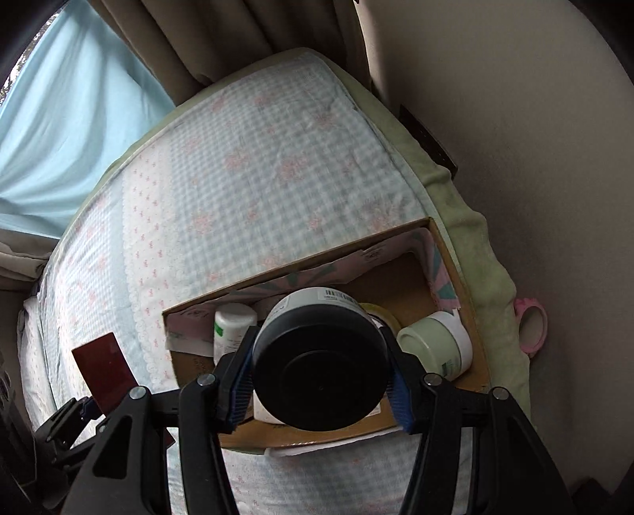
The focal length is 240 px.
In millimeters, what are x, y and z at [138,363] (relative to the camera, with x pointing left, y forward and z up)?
(354, 358, -187)

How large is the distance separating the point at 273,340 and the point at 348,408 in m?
0.041

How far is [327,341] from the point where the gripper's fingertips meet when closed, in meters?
0.049

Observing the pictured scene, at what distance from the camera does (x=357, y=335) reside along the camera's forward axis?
0.082 m

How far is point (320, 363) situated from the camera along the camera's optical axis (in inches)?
3.17

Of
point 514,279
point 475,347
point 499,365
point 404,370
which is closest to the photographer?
point 404,370

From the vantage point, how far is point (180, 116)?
43.0 cm

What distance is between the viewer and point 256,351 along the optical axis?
0.086 m

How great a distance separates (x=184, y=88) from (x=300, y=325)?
0.737 metres

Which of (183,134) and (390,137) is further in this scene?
(183,134)

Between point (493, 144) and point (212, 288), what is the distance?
1.754 ft

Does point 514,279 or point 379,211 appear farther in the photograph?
point 514,279

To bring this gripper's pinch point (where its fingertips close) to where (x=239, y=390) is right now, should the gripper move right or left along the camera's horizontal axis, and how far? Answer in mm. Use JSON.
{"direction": "left", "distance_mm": 30}

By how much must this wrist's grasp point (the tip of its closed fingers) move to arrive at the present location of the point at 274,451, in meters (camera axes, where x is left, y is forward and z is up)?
(0.044, 0.062, -0.148)

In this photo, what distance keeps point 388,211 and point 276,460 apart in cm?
39.0

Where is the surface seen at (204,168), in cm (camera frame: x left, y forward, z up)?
(20.8, 38.7, 18.5)

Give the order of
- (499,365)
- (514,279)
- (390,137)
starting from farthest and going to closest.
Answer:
(514,279)
(390,137)
(499,365)

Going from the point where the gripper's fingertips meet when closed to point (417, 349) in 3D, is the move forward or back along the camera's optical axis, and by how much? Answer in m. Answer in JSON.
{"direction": "forward", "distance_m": 0.056}

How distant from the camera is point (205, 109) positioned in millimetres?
420

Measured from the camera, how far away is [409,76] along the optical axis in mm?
415

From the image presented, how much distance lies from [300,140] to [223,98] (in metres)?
0.258

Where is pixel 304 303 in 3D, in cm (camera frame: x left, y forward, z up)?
(0.5, 9.5, -1.4)

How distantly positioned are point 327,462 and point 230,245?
1.134 ft

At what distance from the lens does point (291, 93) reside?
37.7cm

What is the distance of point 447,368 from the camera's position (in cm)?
16.7

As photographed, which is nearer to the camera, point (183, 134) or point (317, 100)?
point (317, 100)

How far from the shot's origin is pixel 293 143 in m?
0.354
